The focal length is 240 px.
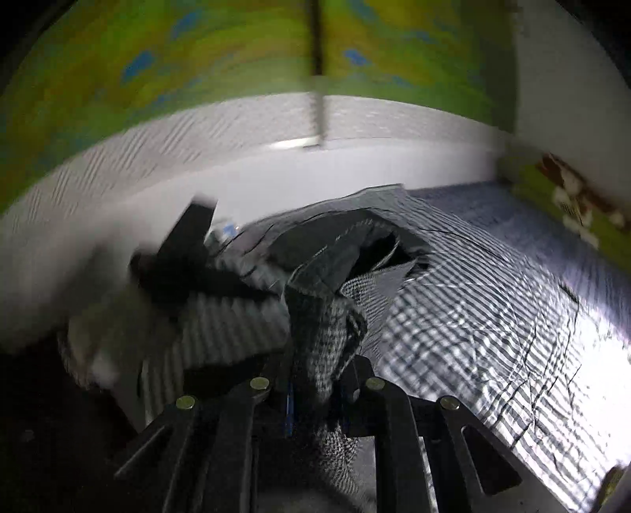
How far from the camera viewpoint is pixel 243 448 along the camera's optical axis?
0.160 feet

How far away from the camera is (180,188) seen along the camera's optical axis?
1.842 ft

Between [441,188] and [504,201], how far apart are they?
0.336 m

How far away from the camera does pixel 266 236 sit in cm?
61.6

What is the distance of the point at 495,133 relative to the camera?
942 millimetres

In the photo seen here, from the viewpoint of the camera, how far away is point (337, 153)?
0.721 m

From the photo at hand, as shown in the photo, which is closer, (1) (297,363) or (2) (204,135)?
(1) (297,363)

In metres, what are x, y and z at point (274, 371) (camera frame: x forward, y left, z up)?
(0.086, 0.016, -0.036)

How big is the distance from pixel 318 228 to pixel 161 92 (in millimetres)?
530

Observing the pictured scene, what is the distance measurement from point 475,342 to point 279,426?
376mm

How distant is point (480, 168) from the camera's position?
3.494ft

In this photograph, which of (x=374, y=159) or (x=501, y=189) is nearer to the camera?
(x=374, y=159)

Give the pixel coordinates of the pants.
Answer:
(323, 339)

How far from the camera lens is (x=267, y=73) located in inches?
18.33

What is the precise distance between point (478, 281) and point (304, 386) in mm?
497

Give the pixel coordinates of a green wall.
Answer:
(197,59)

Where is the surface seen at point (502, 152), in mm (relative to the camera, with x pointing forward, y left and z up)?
(1074, -1185, 780)

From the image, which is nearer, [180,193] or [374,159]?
[180,193]

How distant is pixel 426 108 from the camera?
700 millimetres
